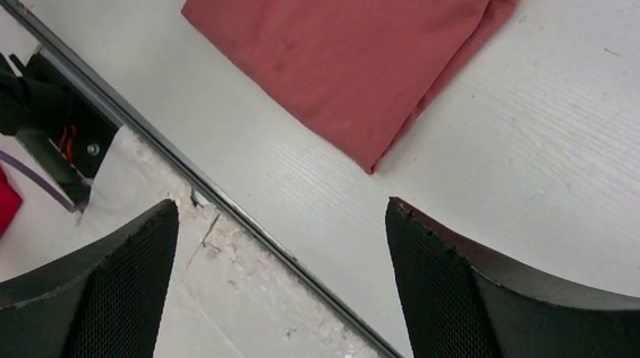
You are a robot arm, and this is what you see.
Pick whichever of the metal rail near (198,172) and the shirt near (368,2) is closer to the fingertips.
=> the shirt
